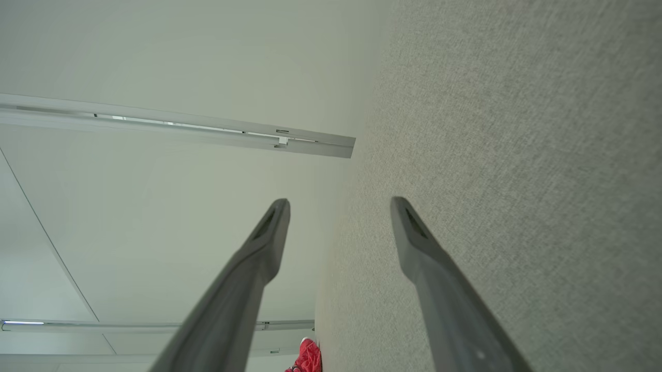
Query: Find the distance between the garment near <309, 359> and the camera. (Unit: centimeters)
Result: 54 cm
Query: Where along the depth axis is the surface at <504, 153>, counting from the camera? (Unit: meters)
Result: 0.14 m
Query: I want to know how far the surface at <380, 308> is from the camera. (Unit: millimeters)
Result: 269 mm
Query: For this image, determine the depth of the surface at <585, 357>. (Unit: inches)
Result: 4 in
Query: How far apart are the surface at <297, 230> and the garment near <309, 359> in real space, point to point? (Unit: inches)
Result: 19 in
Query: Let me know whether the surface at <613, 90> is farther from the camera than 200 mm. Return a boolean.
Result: False
